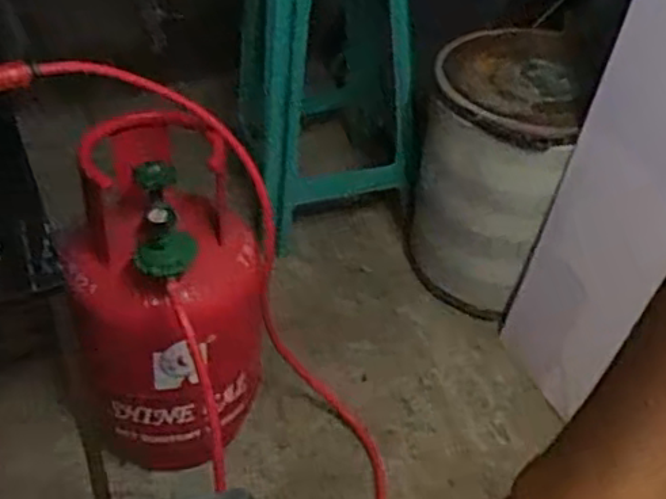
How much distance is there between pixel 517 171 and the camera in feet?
4.96

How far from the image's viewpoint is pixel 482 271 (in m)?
1.61

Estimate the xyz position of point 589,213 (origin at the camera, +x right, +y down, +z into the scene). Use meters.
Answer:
(0.476, -0.067, 1.529)

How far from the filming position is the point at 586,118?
143.0 centimetres

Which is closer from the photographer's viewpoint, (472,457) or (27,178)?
(27,178)

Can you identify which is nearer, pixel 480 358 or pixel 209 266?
pixel 209 266

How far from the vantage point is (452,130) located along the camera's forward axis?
150.8 cm

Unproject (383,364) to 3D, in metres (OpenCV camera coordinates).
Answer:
(0.099, 0.226, 1.619)

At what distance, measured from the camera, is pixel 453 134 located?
1.51m

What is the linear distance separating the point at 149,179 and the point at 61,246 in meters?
0.15

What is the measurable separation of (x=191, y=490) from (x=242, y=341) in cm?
30.6

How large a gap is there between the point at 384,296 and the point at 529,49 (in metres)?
0.62

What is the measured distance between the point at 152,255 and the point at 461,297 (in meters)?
0.93

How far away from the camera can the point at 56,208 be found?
1.12 metres

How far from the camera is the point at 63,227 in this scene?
1.14 meters

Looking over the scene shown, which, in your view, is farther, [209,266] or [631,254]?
[631,254]

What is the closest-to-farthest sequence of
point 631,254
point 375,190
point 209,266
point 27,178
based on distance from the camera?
point 27,178 → point 209,266 → point 631,254 → point 375,190

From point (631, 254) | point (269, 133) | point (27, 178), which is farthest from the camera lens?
point (269, 133)

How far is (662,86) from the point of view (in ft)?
4.63

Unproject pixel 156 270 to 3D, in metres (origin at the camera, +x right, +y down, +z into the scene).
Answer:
(-0.226, 0.027, 1.046)

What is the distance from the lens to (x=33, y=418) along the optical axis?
1380 millimetres

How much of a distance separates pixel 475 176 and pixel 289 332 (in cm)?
47.4

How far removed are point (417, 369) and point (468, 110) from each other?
20.04 inches
